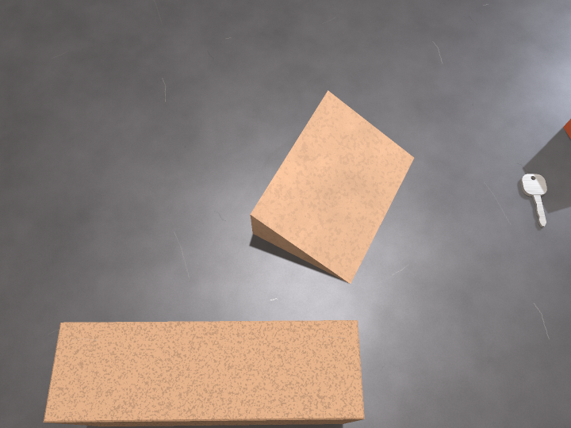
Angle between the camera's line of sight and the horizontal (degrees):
66 deg
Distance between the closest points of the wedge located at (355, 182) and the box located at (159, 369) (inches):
2 inches
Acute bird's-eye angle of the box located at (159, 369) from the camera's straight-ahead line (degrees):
88 deg
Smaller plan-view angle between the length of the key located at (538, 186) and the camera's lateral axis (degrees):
90 deg
